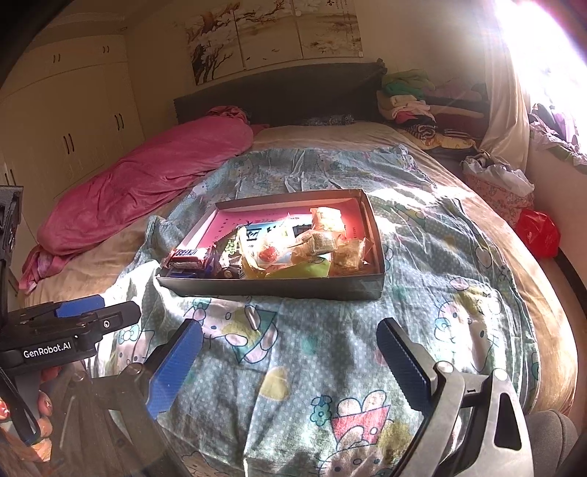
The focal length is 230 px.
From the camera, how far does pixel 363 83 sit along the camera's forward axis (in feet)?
4.821

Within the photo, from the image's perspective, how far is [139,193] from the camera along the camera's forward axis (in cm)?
59.0

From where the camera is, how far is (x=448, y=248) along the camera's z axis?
0.883 ft

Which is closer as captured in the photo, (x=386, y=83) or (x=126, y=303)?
(x=126, y=303)

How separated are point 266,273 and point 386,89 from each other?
184.5cm

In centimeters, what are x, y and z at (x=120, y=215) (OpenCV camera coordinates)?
(-53.6, -12.9, 54.9)

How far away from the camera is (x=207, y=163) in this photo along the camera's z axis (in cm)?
81.9

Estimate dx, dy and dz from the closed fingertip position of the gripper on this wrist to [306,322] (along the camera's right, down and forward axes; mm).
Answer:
(15, 32, 101)

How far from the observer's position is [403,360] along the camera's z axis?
80mm

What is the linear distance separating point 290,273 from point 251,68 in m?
2.426

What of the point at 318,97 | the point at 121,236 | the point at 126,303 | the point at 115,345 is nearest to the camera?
the point at 126,303

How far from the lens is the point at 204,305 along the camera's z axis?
24.4 centimetres

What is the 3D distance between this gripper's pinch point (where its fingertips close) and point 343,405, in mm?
106

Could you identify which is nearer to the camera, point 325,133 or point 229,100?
point 325,133

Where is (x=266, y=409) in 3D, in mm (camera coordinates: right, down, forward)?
(-22, 137, 168)

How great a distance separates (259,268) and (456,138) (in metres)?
1.727

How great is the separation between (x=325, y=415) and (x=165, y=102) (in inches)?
120.14

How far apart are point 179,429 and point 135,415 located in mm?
185

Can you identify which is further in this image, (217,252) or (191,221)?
(191,221)

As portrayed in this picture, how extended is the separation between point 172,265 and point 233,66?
2.452 metres

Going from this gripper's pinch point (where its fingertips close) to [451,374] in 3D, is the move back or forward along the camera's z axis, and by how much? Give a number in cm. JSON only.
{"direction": "back", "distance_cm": 7.1}

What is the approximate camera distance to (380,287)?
23.0 cm

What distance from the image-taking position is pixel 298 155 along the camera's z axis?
0.658 meters

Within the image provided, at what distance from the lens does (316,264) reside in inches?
9.57

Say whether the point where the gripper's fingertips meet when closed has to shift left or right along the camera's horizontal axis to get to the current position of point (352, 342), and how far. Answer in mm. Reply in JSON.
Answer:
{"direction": "right", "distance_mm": 59}

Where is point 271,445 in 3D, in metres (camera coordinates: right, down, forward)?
(-0.017, 0.166, 0.145)

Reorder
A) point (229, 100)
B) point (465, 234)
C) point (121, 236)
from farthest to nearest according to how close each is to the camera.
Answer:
point (229, 100)
point (121, 236)
point (465, 234)
